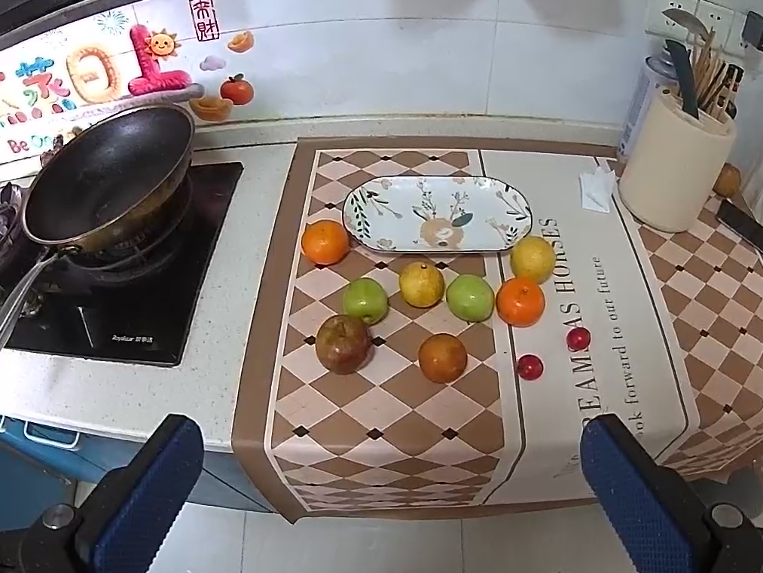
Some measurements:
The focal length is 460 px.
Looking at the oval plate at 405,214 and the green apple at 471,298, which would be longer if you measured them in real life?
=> oval plate
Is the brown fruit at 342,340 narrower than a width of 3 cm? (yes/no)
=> No
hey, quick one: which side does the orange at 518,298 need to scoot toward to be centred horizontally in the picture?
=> left
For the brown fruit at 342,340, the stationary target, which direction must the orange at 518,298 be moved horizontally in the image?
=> left
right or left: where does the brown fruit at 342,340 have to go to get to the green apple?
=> right
